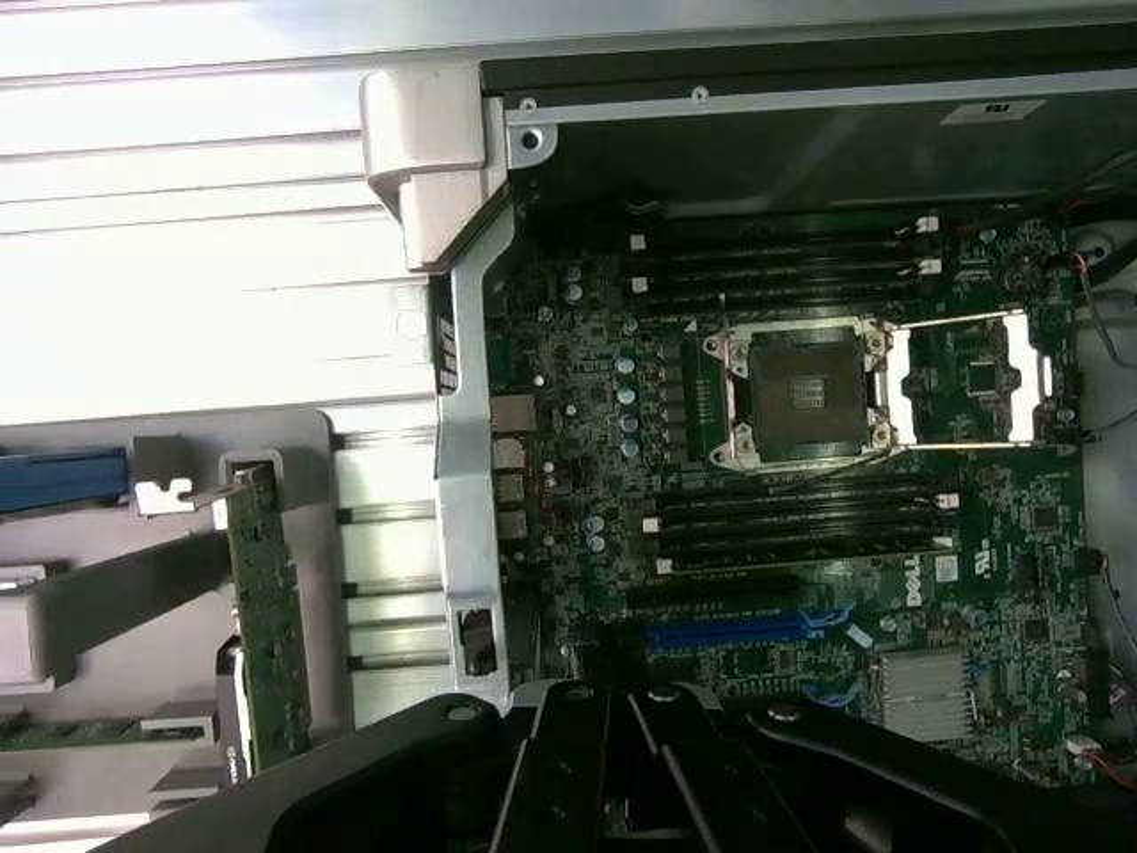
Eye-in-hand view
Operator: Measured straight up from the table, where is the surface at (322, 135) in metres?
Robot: 0.00 metres
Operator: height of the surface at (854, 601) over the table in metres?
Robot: 0.02 metres
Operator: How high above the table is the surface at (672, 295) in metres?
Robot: 0.02 metres
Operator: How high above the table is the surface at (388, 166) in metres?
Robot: 0.16 metres
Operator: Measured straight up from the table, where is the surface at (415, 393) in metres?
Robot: 0.00 metres
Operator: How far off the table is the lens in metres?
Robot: 0.37 metres
